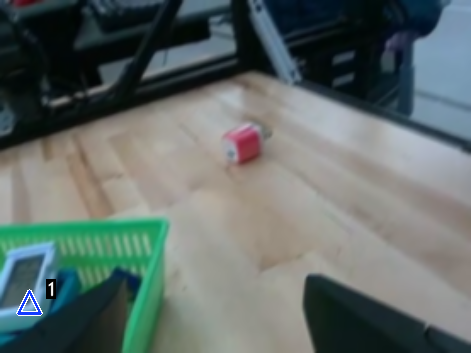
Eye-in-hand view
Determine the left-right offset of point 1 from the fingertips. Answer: Left by 99 mm.
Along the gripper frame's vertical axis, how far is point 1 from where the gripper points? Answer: Down by 70 mm.
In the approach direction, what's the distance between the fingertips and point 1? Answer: 107 mm.
